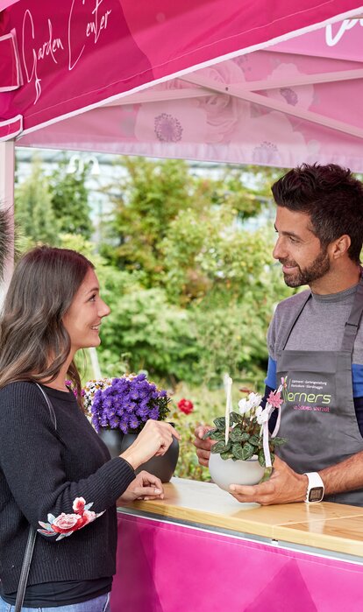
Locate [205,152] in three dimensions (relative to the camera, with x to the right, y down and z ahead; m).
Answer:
(0.12, -0.75, 4.37)

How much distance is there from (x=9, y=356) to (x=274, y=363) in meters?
1.20

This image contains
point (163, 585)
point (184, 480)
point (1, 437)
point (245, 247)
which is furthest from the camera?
point (245, 247)

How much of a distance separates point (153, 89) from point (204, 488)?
2079mm

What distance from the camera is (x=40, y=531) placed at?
2016 mm

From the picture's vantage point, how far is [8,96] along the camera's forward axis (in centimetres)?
347

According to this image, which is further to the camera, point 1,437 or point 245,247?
point 245,247

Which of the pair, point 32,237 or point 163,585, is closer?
point 163,585

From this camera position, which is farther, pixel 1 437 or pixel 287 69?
pixel 287 69

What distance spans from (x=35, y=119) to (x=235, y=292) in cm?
699

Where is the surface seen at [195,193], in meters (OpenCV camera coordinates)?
(0.18, -1.41, 11.14)

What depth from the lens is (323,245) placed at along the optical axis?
115 inches

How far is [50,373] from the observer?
2.15 meters

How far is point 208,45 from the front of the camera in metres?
2.17

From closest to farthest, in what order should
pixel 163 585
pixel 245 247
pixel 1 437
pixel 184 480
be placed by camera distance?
pixel 1 437
pixel 163 585
pixel 184 480
pixel 245 247

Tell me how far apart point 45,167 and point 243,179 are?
2.55 meters

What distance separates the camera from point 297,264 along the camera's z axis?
294cm

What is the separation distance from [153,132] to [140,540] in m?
2.31

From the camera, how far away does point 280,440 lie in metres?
2.35

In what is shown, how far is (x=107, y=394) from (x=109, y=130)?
1.89m

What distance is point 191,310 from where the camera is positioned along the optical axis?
1044 centimetres

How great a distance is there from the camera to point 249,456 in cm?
233

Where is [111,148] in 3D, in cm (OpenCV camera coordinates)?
(-34, -77, 438)
